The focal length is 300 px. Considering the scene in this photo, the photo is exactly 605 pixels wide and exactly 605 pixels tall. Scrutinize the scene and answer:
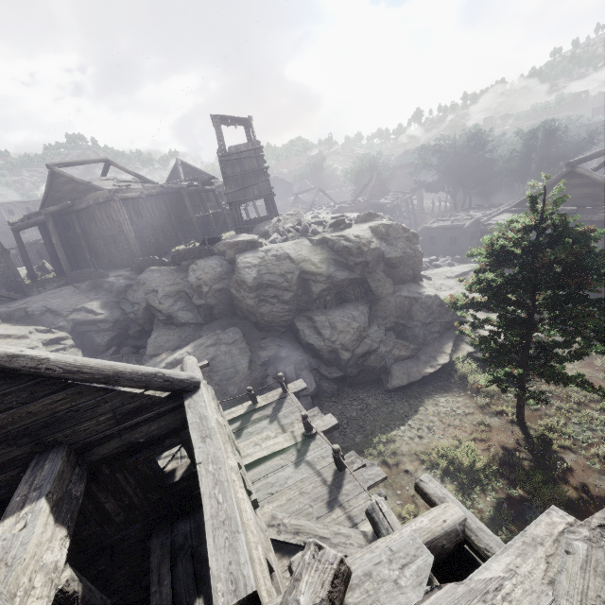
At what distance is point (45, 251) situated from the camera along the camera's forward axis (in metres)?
32.7

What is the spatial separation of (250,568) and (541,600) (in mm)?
2606

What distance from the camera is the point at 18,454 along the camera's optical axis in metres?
5.22

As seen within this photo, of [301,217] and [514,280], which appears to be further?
[301,217]

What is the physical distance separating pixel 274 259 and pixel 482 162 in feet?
133

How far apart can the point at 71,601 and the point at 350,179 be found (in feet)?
186

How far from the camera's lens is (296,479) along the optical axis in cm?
733

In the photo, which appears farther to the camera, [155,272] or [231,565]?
[155,272]

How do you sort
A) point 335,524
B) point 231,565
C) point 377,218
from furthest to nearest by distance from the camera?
point 377,218 → point 335,524 → point 231,565

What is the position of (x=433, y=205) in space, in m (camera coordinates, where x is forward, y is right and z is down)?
(54.41, 23.55, -17.43)

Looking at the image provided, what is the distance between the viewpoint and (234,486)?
4.43 meters

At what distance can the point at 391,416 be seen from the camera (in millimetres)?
12250

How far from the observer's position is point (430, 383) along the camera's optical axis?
45.1 ft

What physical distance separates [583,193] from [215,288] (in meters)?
22.8

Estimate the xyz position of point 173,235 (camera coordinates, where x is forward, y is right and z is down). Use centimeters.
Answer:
(2728, -1164, -601)

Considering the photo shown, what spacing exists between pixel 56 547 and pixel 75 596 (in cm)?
74

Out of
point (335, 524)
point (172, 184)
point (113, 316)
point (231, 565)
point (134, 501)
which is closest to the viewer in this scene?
point (231, 565)

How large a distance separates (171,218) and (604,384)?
1193 inches

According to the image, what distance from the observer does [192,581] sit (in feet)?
18.9

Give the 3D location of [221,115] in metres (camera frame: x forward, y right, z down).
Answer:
(22.39, -5.98, -13.82)

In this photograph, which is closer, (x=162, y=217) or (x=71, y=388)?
(x=71, y=388)

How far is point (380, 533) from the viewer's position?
11.1 ft

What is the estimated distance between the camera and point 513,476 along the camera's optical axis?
915 cm
